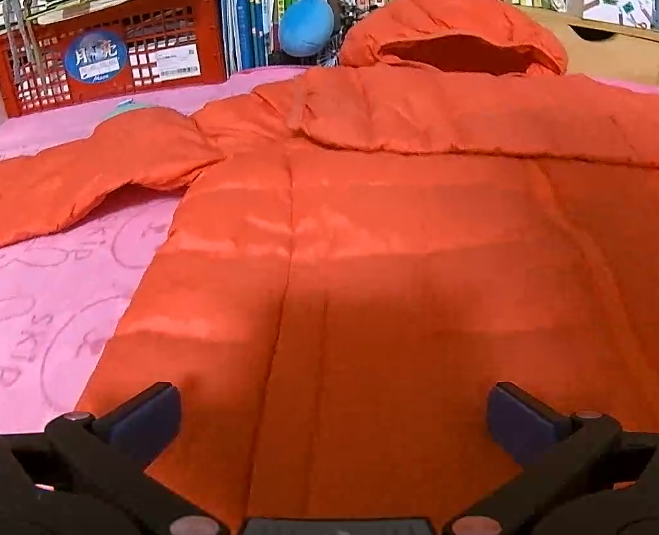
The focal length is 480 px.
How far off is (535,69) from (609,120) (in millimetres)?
175

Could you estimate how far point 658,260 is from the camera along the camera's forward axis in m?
0.207

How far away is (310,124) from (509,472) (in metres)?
0.244

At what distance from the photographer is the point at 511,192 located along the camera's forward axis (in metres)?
0.256

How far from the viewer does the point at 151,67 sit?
0.556 meters

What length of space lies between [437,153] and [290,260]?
12.6 cm

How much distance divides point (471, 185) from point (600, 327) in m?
0.117

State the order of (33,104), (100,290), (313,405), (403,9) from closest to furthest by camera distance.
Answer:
(313,405) < (100,290) < (403,9) < (33,104)

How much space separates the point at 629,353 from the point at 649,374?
0.49 inches

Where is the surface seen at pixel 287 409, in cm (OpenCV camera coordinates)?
(-1.4, 4.9, 16.0)

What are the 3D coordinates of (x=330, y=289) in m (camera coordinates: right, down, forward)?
(0.000, 0.010, 0.209)

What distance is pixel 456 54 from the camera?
0.444 meters

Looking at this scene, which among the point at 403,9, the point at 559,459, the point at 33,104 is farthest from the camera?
the point at 33,104

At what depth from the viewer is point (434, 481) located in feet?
0.444

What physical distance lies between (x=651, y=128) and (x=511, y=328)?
0.806 ft

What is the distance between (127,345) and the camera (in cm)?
18.3

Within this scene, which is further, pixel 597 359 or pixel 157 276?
pixel 157 276

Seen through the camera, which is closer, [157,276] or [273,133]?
[157,276]

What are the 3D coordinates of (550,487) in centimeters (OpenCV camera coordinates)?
(3.6, 3.6, 6.6)

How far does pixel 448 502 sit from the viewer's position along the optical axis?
129 millimetres

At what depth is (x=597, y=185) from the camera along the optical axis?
26.3 centimetres

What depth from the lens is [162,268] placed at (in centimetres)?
22.1

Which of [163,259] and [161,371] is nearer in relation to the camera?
[161,371]
